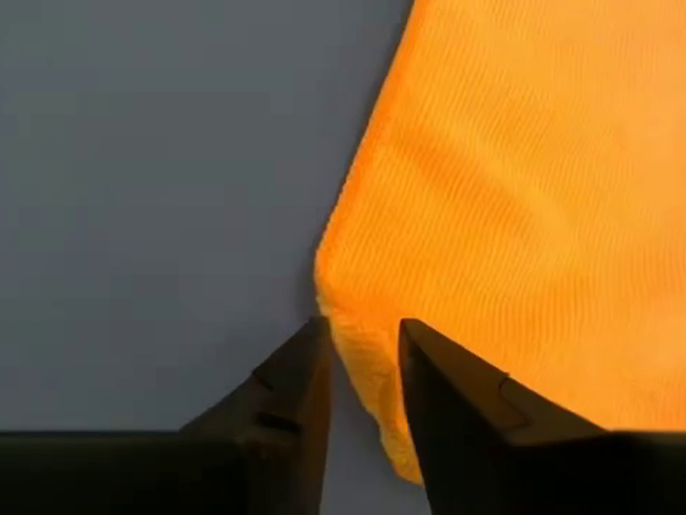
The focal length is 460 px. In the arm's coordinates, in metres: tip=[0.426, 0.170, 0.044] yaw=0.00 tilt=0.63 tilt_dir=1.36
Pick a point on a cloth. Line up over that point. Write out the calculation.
Cloth: at (552, 221)
Going straight down, the gripper lands at: (339, 346)
Error right in the image ≈ 0.075 m
Error up in the image ≈ 0.044 m
Image right, in the arm's axes = (cos(yaw), sin(yaw)) = (cos(0.00), sin(0.00)) = (1.000, 0.000)
Image up, in the arm's axes = (-sin(yaw), cos(yaw)) = (0.000, 1.000)
Move = error right × image right + error up × image up = 0.075 × (1.000, 0.000) + 0.044 × (0.000, 1.000) = (0.075, 0.044) m
Goal = tip + move = (0.426, 0.170) + (0.075, 0.044) = (0.501, 0.214) m
Distance to move = √(0.075² + 0.044²) = 0.087 m
Lined up before moving (within 0.02 m)? 0.087 ≥ 0.02, so no
